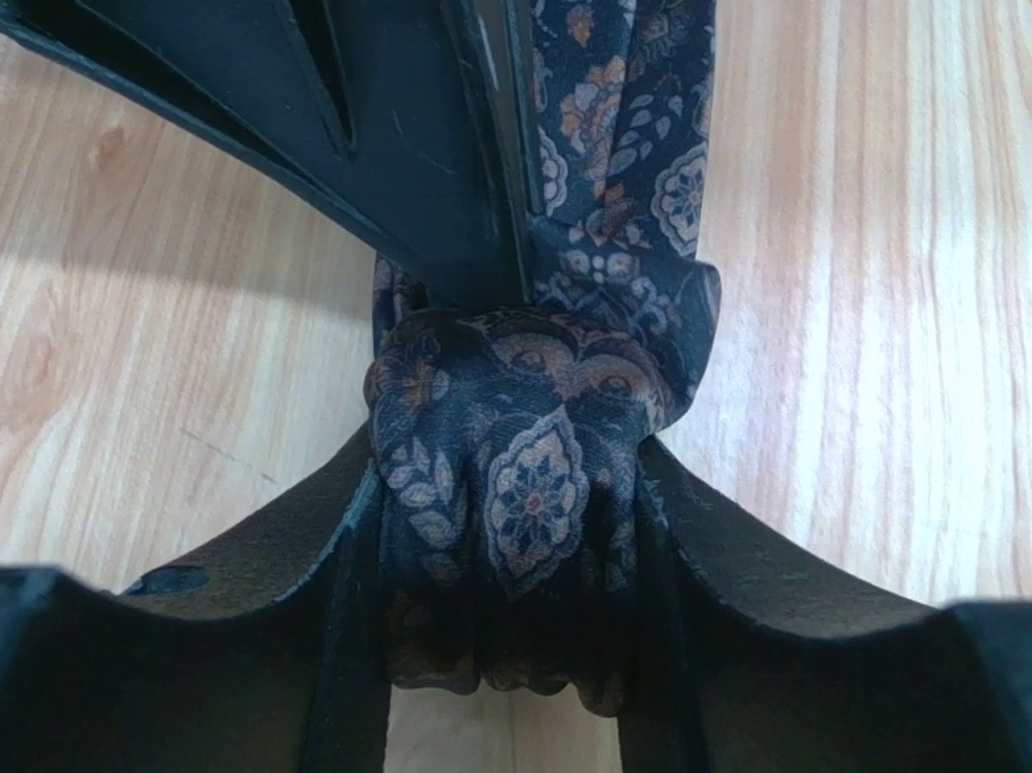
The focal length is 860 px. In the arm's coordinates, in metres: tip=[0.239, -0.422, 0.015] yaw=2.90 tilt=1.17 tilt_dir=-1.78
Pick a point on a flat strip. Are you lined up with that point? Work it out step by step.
Flat strip: pixel (630, 71)
Going straight down, the gripper lands at: (508, 426)
Error right in the image: about 0.021 m
Error up in the image: about 0.060 m
Image right, in the arm's axes = (cos(yaw), sin(yaw)) = (cos(2.90), sin(2.90)) = (-0.971, 0.239)
Image up, in the arm's axes = (-sin(yaw), cos(yaw)) = (-0.239, -0.971)
Move = error right * image right + error up * image up = 0.021 * (-0.971, 0.239) + 0.060 * (-0.239, -0.971) = (-0.035, -0.053) m
Goal = tip + move = (0.239, -0.422) + (-0.035, -0.053) = (0.204, -0.475) m
Distance to move = sqrt((-0.035)^2 + (-0.053)^2) = 0.064 m
Lined up (within 0.02 m)? 0.064 >= 0.02, so no
